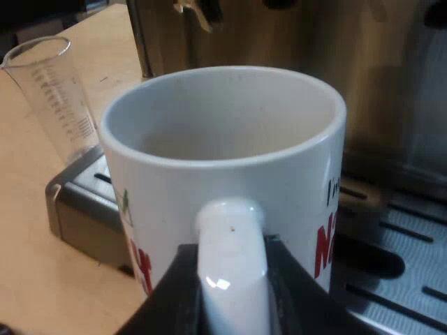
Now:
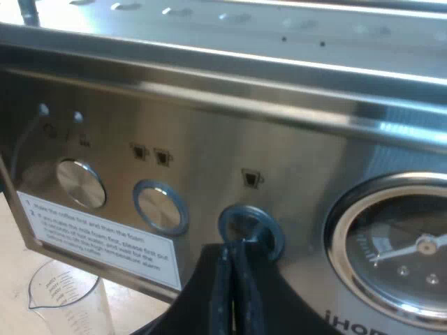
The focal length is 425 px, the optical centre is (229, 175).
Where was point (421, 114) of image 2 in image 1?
out of view
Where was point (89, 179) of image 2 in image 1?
out of view
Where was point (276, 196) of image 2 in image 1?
out of view
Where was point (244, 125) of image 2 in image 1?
out of view
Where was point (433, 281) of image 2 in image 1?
out of view
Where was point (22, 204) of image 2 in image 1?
out of view
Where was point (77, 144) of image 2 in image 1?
out of view
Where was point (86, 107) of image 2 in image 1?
out of view
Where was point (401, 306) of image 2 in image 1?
out of view
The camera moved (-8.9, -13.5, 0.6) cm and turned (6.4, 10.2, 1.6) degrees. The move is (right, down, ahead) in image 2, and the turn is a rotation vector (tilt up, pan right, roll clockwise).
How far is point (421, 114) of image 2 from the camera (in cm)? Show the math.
Same point in image 1: out of view, so can't triangulate
Depth ≈ 8.4 cm
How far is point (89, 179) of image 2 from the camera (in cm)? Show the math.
Same point in image 1: out of view, so can't triangulate
Depth ≈ 13.9 cm
